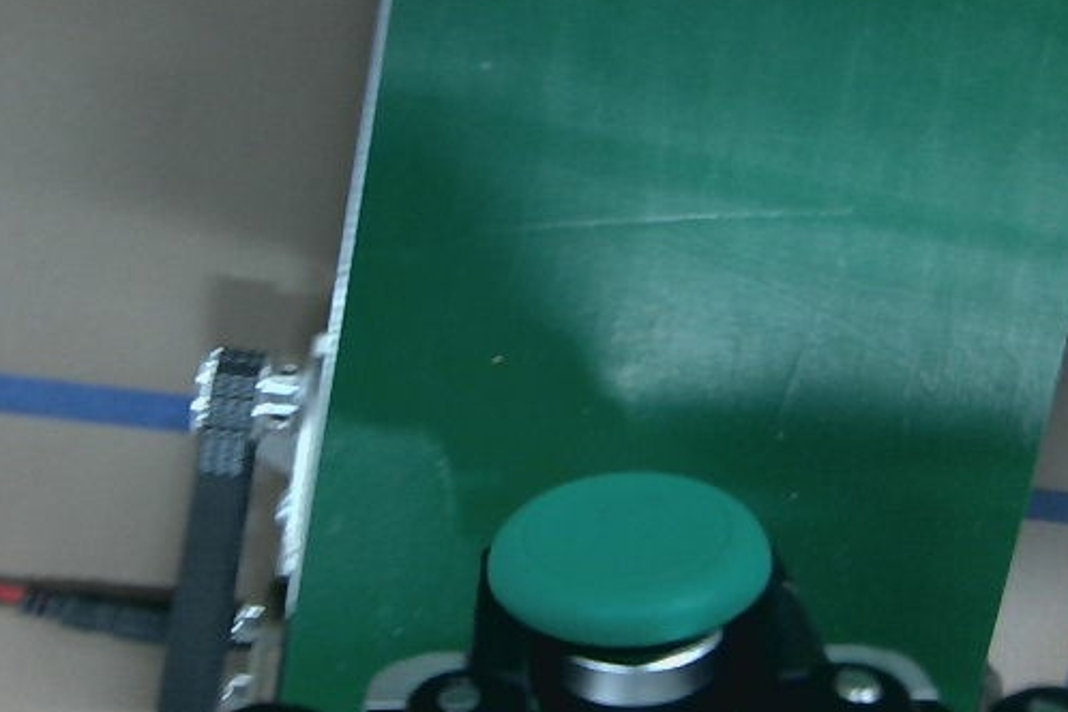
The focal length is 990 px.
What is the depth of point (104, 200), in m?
0.245
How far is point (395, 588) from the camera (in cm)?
19.5
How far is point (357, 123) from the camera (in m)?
0.252
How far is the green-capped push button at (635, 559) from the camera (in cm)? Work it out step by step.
Actual span ≈ 3.8 cm
Endpoints: (490, 559), (770, 559)
Apparent span = 770 − 490 = 280 px
Depth = focal length × actual span / apparent span = 990 × 3.8 / 280 = 13.4 cm
